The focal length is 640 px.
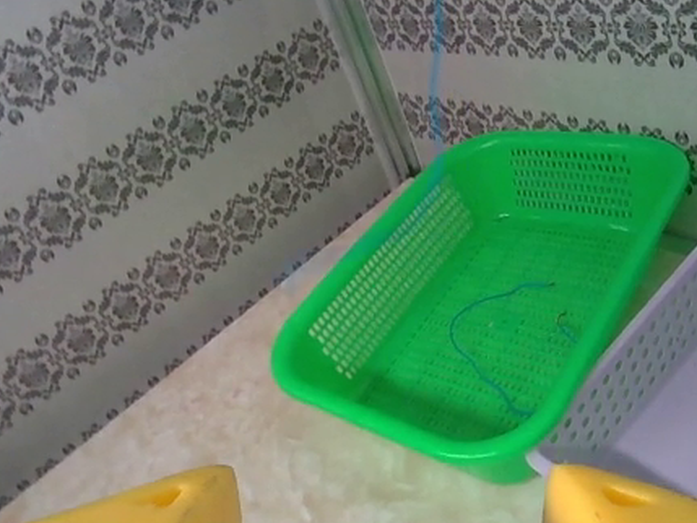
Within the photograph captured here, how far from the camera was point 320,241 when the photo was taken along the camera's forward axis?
90.7cm

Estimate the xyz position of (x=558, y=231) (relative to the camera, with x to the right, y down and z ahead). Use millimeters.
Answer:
(224, -32, 670)

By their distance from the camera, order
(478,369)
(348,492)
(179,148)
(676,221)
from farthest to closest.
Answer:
(179,148), (676,221), (478,369), (348,492)

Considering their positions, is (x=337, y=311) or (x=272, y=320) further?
(x=272, y=320)

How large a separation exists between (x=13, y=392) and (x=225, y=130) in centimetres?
37.6

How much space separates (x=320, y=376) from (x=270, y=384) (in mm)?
113

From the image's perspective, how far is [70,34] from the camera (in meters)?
0.653

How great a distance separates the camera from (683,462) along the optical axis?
17.17 inches

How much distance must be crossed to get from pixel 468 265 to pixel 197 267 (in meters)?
0.340

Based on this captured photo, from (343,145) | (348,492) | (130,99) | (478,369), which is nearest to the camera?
(348,492)

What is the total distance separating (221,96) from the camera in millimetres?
763

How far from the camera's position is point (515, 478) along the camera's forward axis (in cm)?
46.8

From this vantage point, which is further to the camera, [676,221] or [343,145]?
[343,145]

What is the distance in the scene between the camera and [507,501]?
471 mm

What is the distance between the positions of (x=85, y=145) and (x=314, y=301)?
1.026ft

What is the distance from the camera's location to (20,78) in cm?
63.8

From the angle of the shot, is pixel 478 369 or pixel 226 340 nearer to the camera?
pixel 478 369

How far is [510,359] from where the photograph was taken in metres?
0.565

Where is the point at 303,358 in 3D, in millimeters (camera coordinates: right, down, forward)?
(-39, 84, 565)

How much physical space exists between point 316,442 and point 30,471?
0.385 metres

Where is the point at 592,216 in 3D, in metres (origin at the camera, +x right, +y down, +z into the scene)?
(0.255, -0.047, 0.653)

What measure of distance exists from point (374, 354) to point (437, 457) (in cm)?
21.6

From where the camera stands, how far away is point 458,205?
2.310 feet
